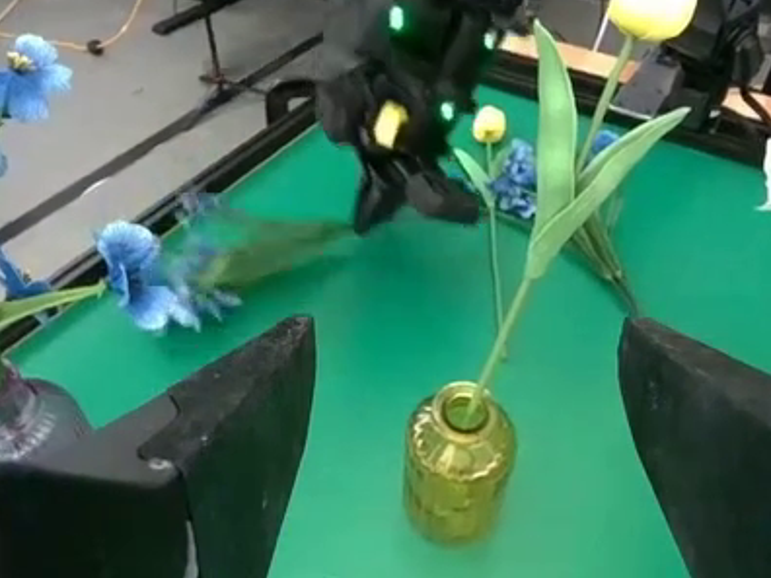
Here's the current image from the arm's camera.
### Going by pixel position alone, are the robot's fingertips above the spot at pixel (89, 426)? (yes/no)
Yes.

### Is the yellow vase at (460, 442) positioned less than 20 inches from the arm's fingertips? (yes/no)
Yes.

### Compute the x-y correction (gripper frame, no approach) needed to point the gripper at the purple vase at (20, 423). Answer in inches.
Left 7.8 inches / down 5.5 inches.

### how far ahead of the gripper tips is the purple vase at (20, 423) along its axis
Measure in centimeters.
16.5 centimeters.

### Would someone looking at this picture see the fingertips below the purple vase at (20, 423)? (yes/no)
No.

